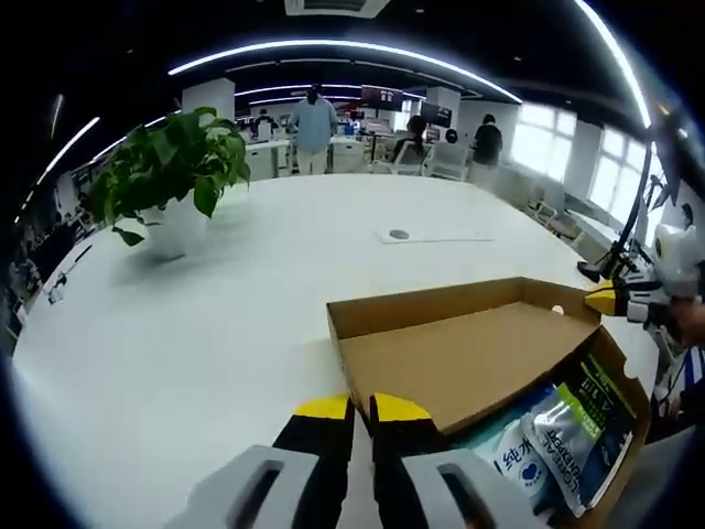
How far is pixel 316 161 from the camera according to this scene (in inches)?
93.69

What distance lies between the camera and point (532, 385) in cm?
13.7

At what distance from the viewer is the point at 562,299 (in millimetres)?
226

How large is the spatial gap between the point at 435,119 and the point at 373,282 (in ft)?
11.624

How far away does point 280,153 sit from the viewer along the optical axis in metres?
2.688

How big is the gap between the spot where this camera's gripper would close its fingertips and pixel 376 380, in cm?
4.6

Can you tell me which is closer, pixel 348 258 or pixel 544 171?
pixel 348 258

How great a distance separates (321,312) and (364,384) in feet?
0.467

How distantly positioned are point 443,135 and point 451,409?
3808 millimetres

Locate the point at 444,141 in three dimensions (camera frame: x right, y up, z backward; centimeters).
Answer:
(120.8, 218.6, -283.1)

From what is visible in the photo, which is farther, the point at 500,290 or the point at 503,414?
the point at 500,290

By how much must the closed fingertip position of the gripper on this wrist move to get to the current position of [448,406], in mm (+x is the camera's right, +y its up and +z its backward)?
(58, -27, -6)

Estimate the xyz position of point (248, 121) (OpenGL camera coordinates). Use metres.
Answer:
(-2.815, 4.040, -4.063)

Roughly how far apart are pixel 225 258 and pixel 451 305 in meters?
0.377

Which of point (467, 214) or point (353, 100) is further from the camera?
point (353, 100)

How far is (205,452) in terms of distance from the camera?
0.133 metres

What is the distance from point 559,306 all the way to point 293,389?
0.340 metres

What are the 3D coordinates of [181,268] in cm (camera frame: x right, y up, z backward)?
(-34.5, 3.6, -33.8)

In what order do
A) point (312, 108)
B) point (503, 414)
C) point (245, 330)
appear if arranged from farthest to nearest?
point (312, 108)
point (245, 330)
point (503, 414)

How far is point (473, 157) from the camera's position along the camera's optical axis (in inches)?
104.36

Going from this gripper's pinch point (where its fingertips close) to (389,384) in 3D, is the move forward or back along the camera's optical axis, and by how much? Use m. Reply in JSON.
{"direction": "forward", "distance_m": 0.035}

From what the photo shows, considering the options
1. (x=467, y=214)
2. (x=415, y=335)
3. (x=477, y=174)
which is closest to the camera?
(x=415, y=335)

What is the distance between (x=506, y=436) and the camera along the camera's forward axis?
127 millimetres

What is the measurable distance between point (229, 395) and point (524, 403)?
0.269m

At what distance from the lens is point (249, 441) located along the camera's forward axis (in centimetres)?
15.5

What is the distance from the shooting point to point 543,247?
0.533 meters

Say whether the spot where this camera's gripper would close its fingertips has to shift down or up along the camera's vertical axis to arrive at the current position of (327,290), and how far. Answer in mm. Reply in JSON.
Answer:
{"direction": "up", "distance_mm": 46}
